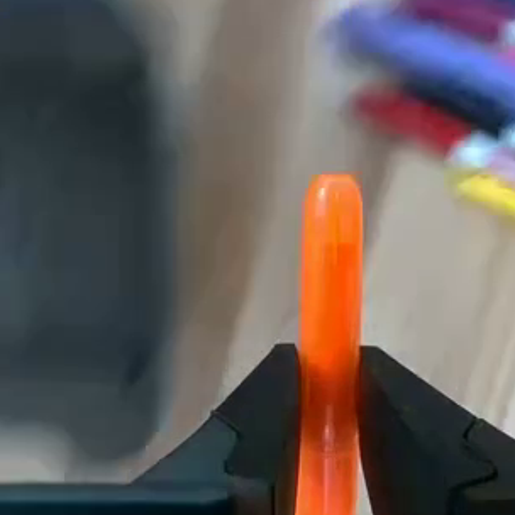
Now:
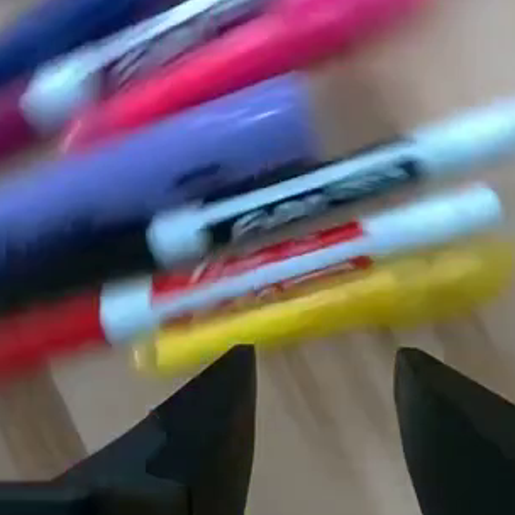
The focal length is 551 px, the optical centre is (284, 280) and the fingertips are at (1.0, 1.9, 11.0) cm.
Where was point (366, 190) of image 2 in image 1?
out of view
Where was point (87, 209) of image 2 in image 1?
[502, 95]
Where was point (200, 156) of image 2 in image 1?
out of view
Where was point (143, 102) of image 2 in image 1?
out of view
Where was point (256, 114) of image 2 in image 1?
out of view
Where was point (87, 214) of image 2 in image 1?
[498, 95]
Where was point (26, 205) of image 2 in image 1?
[471, 66]
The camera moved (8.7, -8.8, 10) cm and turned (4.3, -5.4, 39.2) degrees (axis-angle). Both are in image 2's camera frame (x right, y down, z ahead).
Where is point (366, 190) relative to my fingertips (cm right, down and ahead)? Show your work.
In image 1: out of view, so can't triangulate
Depth by eye ~ 12.2 cm
Right of the camera = (x - centre x) * depth / focal length = (366 - 284) * 12.2 / 551 = 1.8 cm
Down from the camera = (y - centre y) * depth / focal length = (190 - 280) * 12.2 / 551 = -2.0 cm
Offset = (right, down, depth) - fingertips = (1.8, -2.0, 12.2) - (1.0, 1.9, 11.0) = (0.8, -3.9, 1.2) cm
Between the fingers? no
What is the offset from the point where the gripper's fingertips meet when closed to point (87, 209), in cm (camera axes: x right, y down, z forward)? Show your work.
In image 1: (502, 95)
Lens distortion: small
Without the rotation = (502, 95) rotated by (-4.3, 5.4, -39.2) degrees = (397, 20)
Disparity in x = 397 - 87 = 310 px
Pixels from centre = 397 - 284 = 113 px
Depth = (focal length * move right - pixels from centre * move ahead) / disparity = (551 * 8.7 - 113 * 10) / 310 = (4793.7 - 1130) / 310 = 3663.7 / 310 = 11.8 cm
Right of the camera = (x - centre x) * depth / focal length = (87 - 284) * 11.8 / 551 = -4.2 cm
Down from the camera = (y - centre y) * depth / focal length = (209 - 280) * 11.8 / 551 = -1.5 cm
Offset = (right, down, depth) - fingertips = (-4.2, -1.5, 11.8) - (1.0, 1.9, 11.0) = (-5.2, -3.4, 0.8) cm
Between the fingers? no
